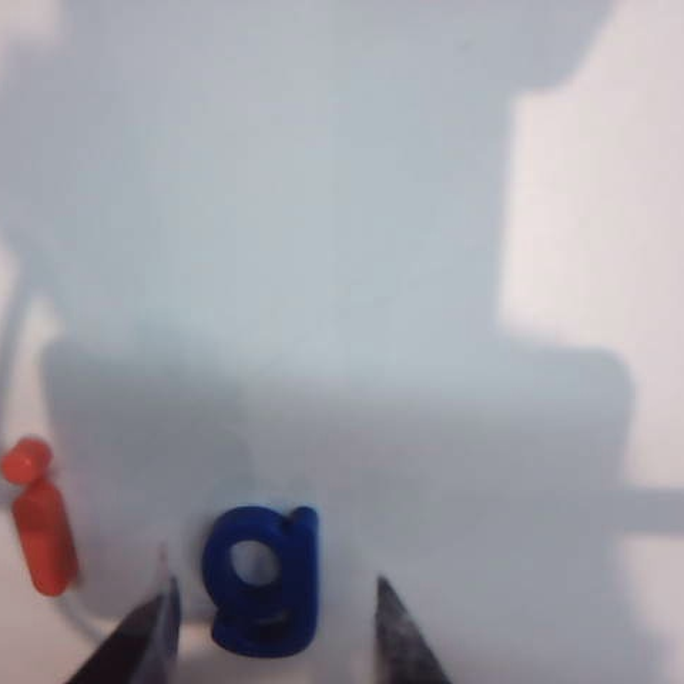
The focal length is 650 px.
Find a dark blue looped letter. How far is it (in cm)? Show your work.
Pixel: (265, 620)
Endpoints: (204, 582), (317, 582)
Size in the image = 317 - 204 = 113 px
Actual size: about 2.3 cm
Distance = focal length * actual size / size in the image = 650 * 2.3 / 113 = 13.2 cm
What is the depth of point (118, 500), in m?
0.128
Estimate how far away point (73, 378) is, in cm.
12.0
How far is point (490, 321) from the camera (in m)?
0.112
